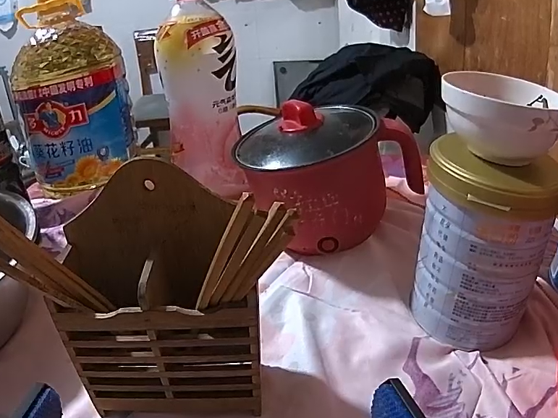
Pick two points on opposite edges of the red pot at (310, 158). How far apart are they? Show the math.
Actual size ≈ 15.9 cm
Edges: (319, 108), (340, 250)
Size in the image = sqrt((340 - 319)^2 + (250 - 108)^2) = 144 px
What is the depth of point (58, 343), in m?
0.44
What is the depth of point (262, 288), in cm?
47.5
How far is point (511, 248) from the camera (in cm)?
30.2
